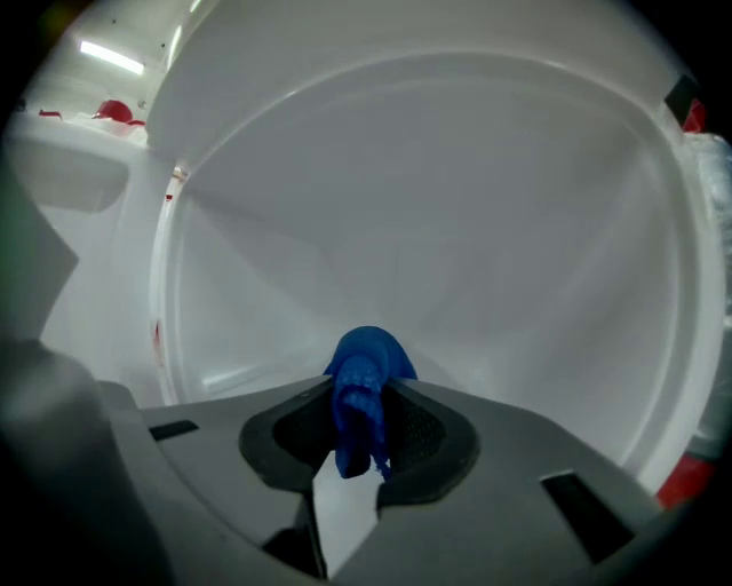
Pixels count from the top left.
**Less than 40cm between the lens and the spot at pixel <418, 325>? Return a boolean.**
True

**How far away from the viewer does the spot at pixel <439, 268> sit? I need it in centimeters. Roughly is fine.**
17cm.

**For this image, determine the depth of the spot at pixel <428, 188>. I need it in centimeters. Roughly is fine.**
17cm.

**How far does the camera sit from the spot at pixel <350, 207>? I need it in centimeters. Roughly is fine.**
18cm.

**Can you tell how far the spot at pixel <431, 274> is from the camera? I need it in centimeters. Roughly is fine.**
17cm.

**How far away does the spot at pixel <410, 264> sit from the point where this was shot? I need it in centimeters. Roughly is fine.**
18cm.

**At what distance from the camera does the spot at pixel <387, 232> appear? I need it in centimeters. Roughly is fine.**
18cm.

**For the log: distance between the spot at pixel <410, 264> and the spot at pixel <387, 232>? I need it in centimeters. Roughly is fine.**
4cm.

